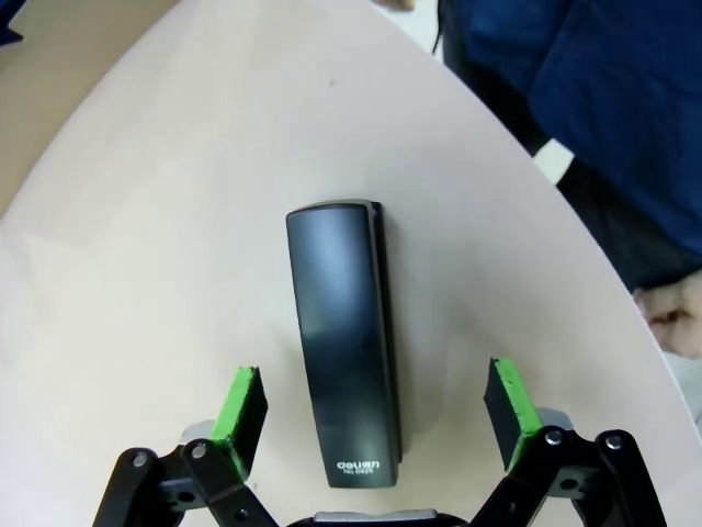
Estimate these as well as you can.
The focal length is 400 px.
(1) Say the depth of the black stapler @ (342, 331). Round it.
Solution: 14 cm
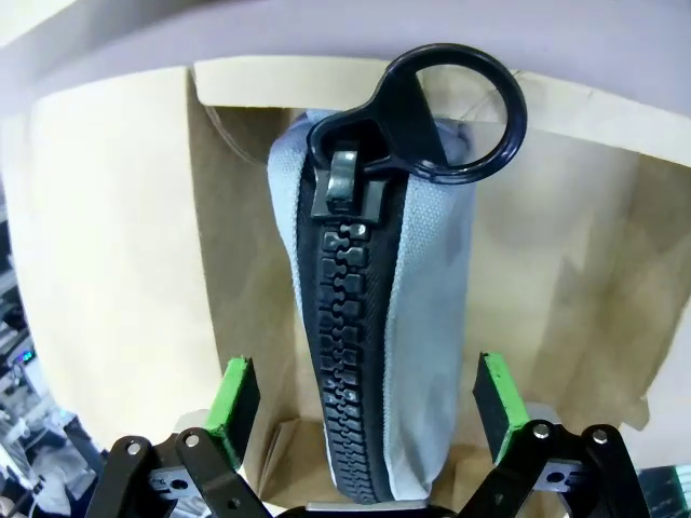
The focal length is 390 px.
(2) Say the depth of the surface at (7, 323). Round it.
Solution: 148 cm
